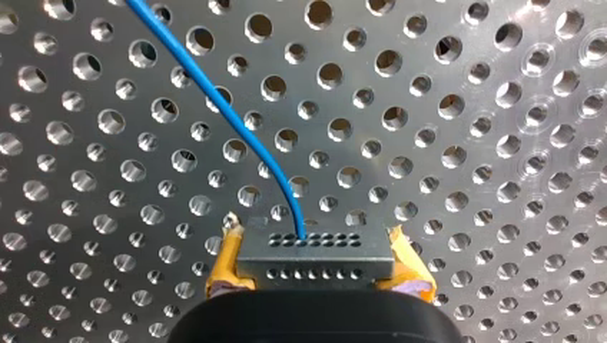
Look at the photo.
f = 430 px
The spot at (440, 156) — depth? It's about 164 mm away.
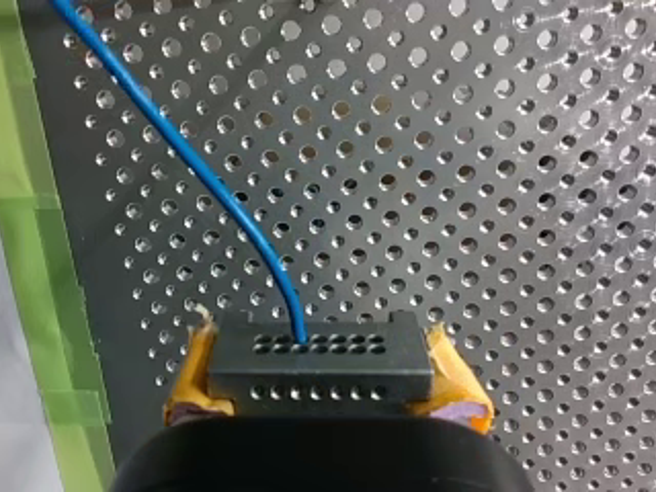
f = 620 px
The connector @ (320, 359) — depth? It's about 112 mm away.
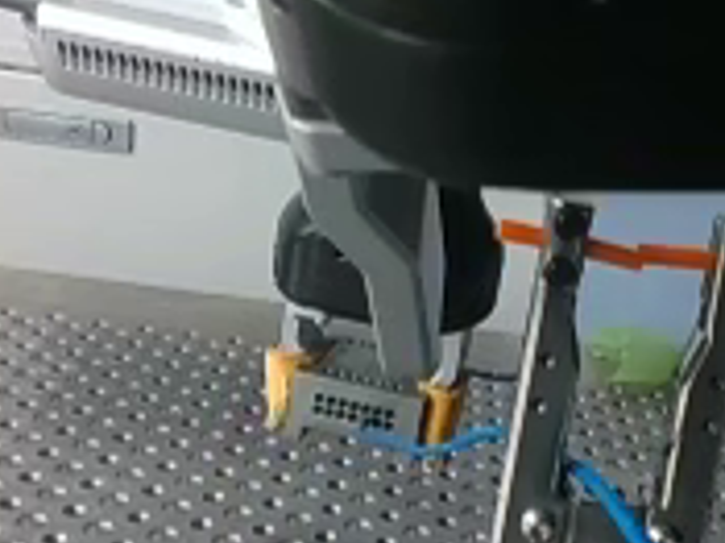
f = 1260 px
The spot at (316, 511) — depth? It's about 442 mm away.
